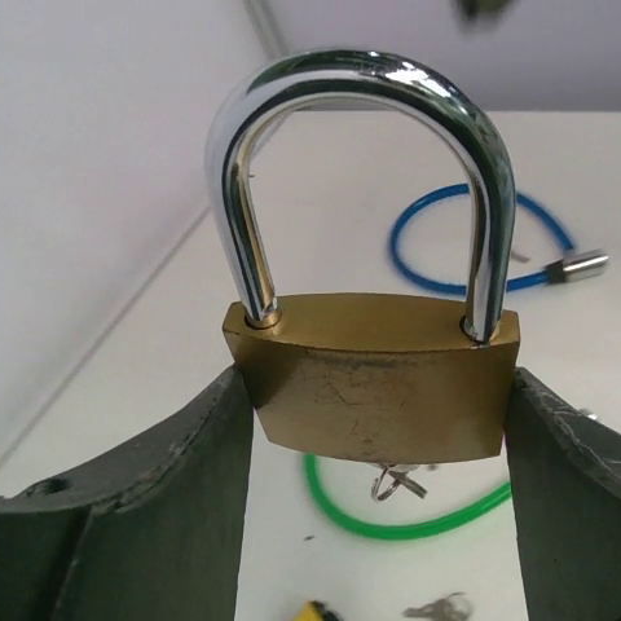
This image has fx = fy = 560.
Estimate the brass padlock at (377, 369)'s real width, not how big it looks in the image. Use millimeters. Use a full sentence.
The width of the brass padlock at (377, 369) is 55 mm.
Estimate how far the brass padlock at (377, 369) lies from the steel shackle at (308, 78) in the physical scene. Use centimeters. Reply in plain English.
Straight-line distance, the steel shackle at (308, 78) to the brass padlock at (377, 369): 6.1 cm.
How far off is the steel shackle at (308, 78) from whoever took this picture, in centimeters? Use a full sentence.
The steel shackle at (308, 78) lies at roughly 8.5 cm from the camera.
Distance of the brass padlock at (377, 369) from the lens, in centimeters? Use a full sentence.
The distance from the camera to the brass padlock at (377, 369) is 12.1 cm.
